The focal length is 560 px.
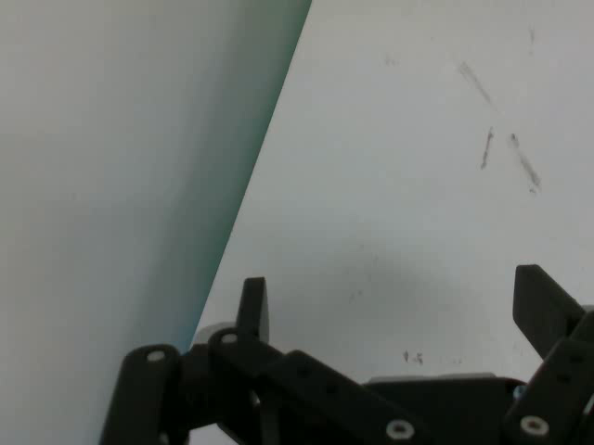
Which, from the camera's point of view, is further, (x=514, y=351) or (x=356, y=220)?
(x=356, y=220)

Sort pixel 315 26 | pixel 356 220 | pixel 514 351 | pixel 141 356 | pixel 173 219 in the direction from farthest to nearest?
pixel 173 219, pixel 315 26, pixel 356 220, pixel 514 351, pixel 141 356

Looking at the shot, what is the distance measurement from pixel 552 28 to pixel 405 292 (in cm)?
21.1

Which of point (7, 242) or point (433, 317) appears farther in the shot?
point (7, 242)

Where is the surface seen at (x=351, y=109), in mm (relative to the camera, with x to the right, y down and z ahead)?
(43, -89, 445)

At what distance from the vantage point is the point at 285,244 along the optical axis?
1.471ft

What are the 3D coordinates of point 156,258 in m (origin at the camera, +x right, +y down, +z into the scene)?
(-0.133, 0.035, 0.532)

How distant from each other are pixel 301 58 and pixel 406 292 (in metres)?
0.21

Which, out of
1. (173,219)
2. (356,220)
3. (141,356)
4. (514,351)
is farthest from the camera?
(173,219)

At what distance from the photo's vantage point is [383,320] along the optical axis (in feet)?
1.33

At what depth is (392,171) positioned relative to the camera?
422mm

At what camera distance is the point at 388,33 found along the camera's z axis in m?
0.44

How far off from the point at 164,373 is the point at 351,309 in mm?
302

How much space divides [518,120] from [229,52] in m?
0.26

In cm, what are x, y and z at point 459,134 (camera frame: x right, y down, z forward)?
(11.7, -6.3, 40.7)

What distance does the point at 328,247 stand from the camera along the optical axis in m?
0.43

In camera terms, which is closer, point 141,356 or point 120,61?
point 141,356

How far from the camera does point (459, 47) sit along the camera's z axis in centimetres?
41.8

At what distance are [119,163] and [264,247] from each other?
15.1 cm

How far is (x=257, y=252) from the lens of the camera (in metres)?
0.46

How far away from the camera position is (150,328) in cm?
54.9

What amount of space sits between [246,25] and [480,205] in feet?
0.87

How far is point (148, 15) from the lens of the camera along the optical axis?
46.9 cm
